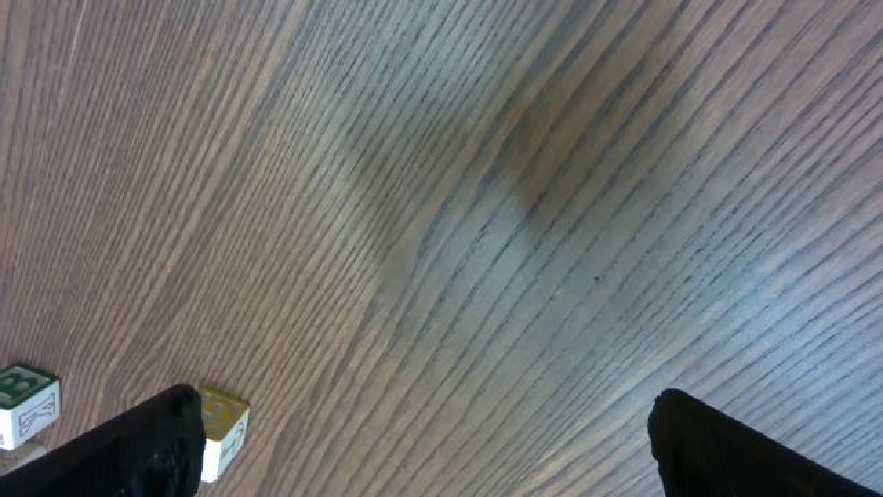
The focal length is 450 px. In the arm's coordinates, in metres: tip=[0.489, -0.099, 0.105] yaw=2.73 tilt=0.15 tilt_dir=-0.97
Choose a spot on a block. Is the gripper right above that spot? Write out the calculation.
Block: at (29, 385)
Spot straight below the gripper: (471, 242)
Offset right in the image ≈ -0.253 m
Offset up in the image ≈ -0.098 m
Image right, in the arm's axes = (cos(yaw), sin(yaw)) = (cos(2.73), sin(2.73)) = (-0.916, 0.400)
Image up, in the arm's axes = (-sin(yaw), cos(yaw)) = (-0.400, -0.916)
Move = offset right * image right + offset up * image up = -0.253 * (-0.916, 0.400) + (-0.098) * (-0.400, -0.916) = (0.271, -0.011) m
Goal = tip + move = (0.489, -0.099) + (0.271, -0.011) = (0.760, -0.110) m
Length of the move = sqrt(0.271^2 + (-0.011)^2) = 0.271 m
Lined up (within 0.02 m)? 0.271 >= 0.02, so no
